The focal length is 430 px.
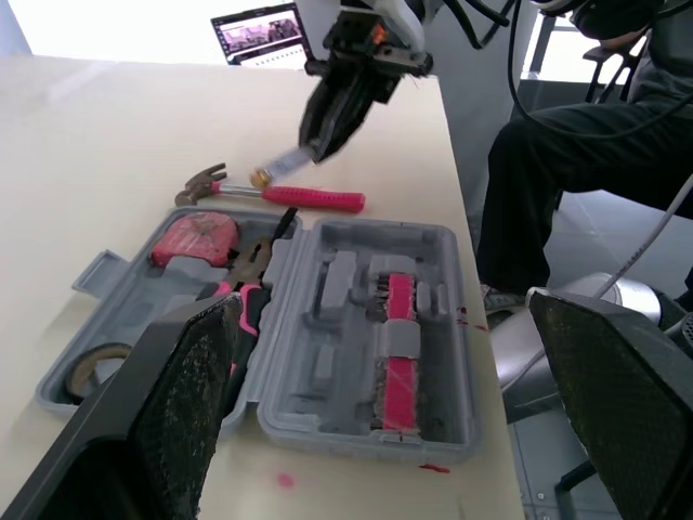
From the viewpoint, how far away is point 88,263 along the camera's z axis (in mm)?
335

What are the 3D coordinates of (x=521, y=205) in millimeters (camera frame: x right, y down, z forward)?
(413, -140, 1041)

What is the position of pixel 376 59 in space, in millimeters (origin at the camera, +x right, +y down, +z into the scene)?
(16, -134, 280)

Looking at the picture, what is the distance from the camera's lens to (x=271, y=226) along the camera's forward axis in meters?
0.359

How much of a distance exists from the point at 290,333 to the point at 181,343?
19.6cm

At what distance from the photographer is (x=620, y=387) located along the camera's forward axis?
7.1 centimetres

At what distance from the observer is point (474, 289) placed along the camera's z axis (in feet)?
1.064

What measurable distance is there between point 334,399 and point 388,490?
0.180 ft

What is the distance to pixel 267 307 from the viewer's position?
282mm

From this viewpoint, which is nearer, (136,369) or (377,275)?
(136,369)

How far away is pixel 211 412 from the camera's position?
0.267 ft

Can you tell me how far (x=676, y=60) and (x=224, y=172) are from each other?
1.105 m

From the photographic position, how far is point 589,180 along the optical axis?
1006 mm

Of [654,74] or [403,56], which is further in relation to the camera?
[654,74]

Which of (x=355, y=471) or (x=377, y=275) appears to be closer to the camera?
(x=355, y=471)

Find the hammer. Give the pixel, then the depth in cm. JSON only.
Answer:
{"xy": [293, 195], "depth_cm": 40.3}

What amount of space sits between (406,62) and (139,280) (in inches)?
9.47

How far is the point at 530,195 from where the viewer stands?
1029 mm
